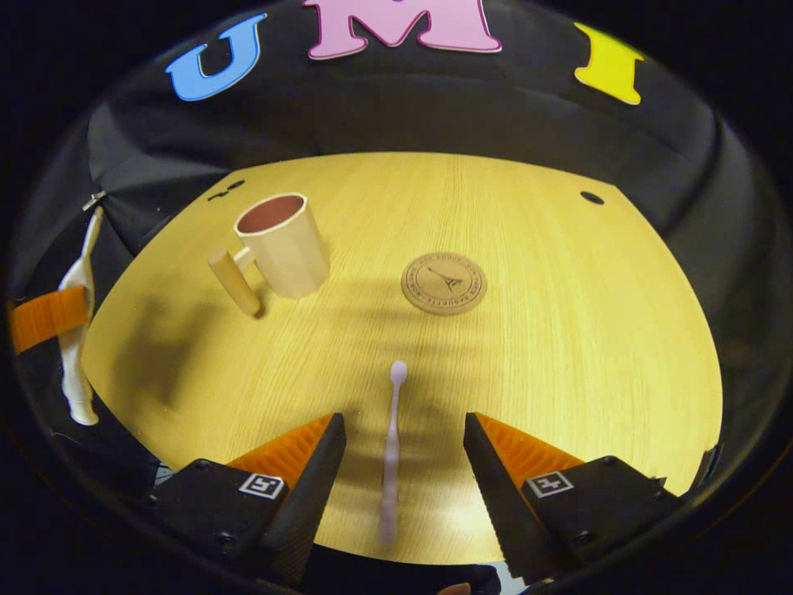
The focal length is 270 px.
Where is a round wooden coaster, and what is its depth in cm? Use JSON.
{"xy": [443, 282], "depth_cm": 27.1}
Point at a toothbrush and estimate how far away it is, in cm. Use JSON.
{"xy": [398, 370], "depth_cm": 21.3}
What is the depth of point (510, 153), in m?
0.472
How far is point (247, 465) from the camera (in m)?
0.079
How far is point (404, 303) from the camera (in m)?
0.260
